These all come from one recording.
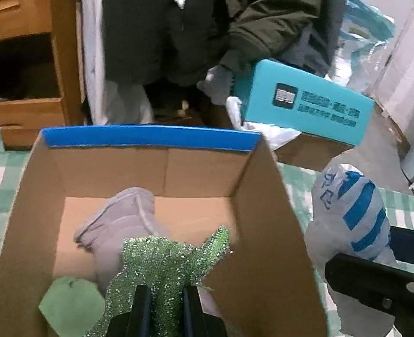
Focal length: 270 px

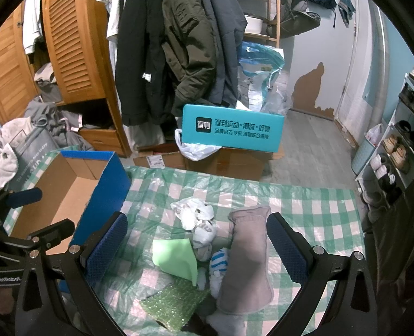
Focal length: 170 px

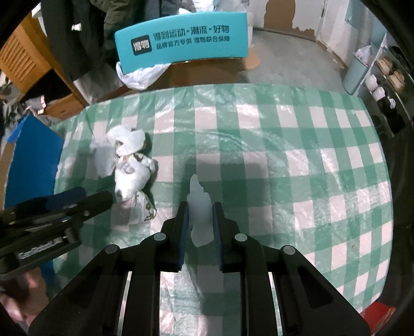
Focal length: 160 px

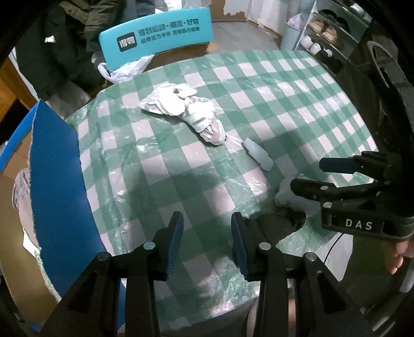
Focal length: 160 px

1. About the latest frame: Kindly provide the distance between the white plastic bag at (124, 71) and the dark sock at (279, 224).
50.0 cm
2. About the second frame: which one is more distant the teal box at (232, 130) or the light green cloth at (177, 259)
the teal box
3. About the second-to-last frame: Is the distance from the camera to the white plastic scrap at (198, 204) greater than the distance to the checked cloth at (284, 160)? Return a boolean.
false
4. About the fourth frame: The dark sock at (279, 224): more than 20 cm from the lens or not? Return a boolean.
false
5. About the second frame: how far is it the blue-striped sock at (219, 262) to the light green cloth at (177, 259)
7.6 cm
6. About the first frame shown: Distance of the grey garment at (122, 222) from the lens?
23.1 cm
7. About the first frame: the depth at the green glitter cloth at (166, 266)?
12.9 cm
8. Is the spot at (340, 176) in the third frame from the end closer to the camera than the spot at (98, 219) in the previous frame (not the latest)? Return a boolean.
false
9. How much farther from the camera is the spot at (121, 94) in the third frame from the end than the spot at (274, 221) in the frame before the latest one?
38.2 cm
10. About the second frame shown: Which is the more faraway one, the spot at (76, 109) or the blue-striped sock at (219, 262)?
the spot at (76, 109)
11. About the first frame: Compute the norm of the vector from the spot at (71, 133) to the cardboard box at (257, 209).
20.2 cm
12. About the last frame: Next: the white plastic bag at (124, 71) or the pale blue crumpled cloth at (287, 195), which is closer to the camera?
the pale blue crumpled cloth
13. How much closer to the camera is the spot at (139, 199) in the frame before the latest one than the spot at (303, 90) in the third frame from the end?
113.7 cm
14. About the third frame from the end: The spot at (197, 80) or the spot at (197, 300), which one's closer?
the spot at (197, 300)
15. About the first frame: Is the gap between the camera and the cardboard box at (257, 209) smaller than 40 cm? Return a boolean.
true
